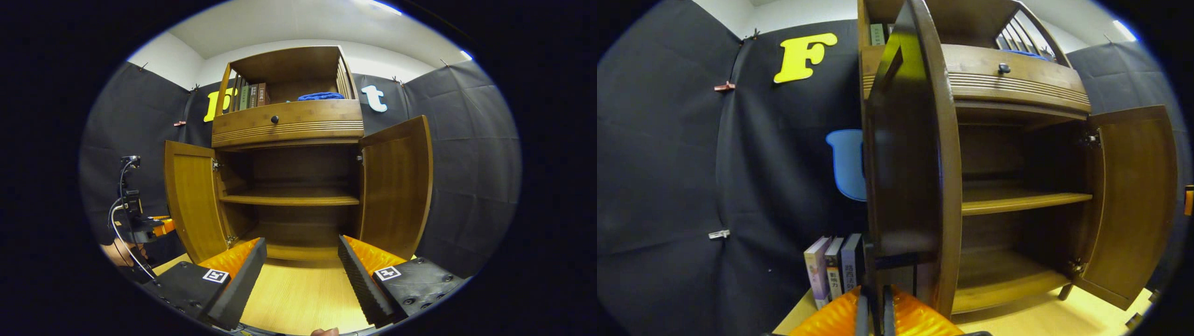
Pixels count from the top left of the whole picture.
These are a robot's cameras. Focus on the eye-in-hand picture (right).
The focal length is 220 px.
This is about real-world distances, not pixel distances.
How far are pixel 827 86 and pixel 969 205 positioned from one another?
0.762 meters

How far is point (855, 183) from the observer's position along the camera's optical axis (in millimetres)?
818

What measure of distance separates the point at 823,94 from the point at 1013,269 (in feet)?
3.390

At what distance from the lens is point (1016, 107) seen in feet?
1.246

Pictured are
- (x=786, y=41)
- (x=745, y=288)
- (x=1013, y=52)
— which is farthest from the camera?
(x=786, y=41)

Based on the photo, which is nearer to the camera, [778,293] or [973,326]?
[973,326]

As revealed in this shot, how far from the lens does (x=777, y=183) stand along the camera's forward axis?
77.3cm

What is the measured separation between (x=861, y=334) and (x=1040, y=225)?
816 mm

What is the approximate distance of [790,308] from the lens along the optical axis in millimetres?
742

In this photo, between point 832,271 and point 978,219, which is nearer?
point 832,271

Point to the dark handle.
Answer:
(895,260)

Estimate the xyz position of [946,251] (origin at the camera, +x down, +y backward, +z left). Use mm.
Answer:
(52, -108, -29)

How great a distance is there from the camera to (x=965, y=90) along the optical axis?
372 millimetres

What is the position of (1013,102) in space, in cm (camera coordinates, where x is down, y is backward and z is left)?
(-15.9, -37.8, -25.0)

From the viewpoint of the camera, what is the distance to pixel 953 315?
45.7 cm

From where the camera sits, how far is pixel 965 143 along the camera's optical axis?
0.740 meters

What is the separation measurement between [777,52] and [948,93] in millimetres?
1087

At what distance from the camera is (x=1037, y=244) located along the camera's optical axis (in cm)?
62.8
